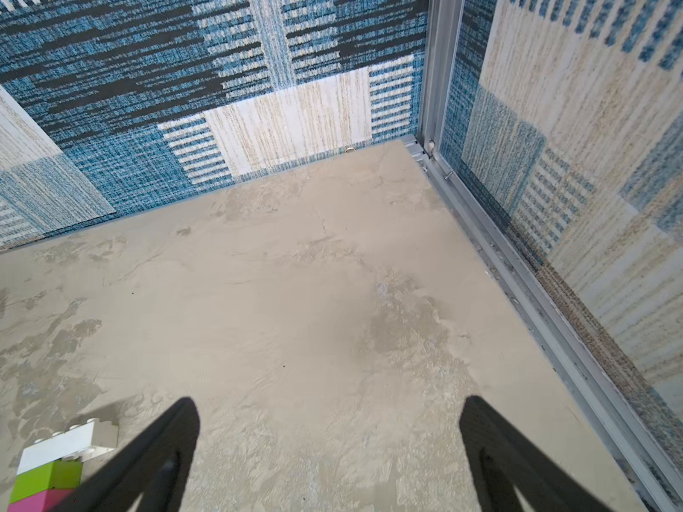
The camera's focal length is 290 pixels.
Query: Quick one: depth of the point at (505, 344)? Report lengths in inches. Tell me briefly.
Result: It's 11.3 in away.
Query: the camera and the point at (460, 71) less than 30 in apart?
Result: Yes
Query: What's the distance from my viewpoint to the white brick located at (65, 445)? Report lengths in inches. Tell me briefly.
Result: 9.8 in from the camera.
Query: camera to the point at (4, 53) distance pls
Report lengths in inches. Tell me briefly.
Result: 12.3 in.
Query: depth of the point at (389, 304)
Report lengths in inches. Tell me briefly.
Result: The point at (389, 304) sits about 12.7 in away.
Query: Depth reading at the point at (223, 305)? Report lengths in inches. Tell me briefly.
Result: Approximately 13.8 in.
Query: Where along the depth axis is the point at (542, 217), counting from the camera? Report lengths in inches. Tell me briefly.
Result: Roughly 13.2 in.
